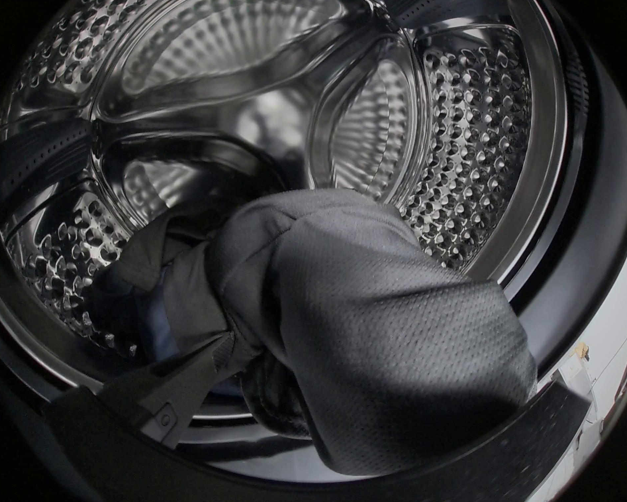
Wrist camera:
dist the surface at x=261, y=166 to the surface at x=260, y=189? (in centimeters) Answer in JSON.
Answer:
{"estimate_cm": 3.0}
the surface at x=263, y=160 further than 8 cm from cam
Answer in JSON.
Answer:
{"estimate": true}
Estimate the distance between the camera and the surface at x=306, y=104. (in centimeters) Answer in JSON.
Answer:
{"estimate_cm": 15.5}
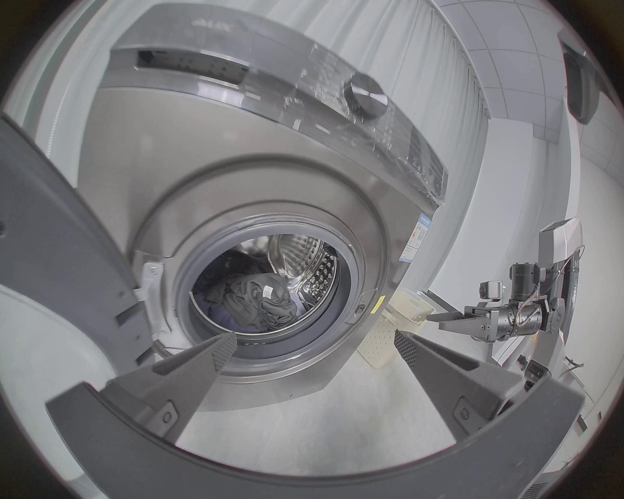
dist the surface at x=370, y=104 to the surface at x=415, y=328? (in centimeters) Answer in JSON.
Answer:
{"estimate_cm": 83.4}
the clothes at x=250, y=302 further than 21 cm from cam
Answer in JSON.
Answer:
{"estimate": true}
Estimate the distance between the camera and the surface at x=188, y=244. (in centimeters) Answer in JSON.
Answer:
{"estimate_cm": 16.7}
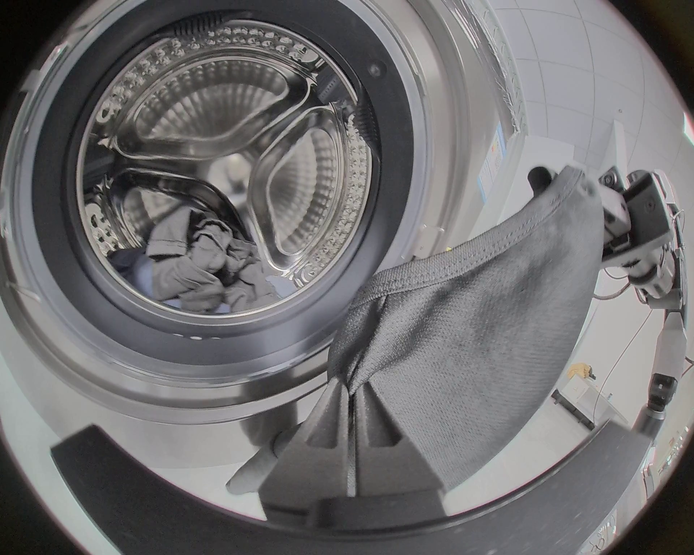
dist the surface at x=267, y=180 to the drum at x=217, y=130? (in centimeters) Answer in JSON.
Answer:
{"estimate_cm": 13.3}
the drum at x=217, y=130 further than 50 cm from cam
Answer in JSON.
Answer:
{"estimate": false}
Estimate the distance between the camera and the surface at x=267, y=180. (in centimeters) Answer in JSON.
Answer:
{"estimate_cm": 32.6}
